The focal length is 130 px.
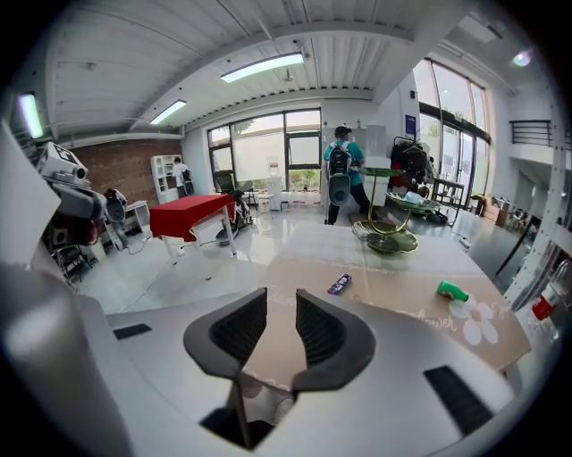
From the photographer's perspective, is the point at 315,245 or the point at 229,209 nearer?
the point at 315,245

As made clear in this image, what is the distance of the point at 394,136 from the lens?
7.247ft

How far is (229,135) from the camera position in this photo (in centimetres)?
355.6

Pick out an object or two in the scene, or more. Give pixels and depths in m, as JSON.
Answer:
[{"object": "desk", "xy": [393, 288], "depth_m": 0.262}, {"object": "backpack", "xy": [339, 175], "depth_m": 1.787}]

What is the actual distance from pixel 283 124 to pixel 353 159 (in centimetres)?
239.3

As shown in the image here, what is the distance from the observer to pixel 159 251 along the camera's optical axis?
179.1 cm

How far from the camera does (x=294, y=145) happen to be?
328.2cm

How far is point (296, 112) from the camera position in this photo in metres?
2.908

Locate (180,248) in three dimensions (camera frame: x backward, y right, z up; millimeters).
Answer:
(-1821, -1607, -373)

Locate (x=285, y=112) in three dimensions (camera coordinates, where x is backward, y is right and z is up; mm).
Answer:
(-2943, 60, 2931)

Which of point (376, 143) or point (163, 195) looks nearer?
point (376, 143)

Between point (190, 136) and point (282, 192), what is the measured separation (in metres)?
3.779

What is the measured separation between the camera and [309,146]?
3.191m

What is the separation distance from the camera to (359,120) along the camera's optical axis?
2.107 meters

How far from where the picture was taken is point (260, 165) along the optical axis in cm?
372.0

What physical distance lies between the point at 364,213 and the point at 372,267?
2799mm

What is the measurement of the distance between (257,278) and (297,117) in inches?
148.16

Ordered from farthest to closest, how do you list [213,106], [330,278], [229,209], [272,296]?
1. [213,106]
2. [229,209]
3. [330,278]
4. [272,296]
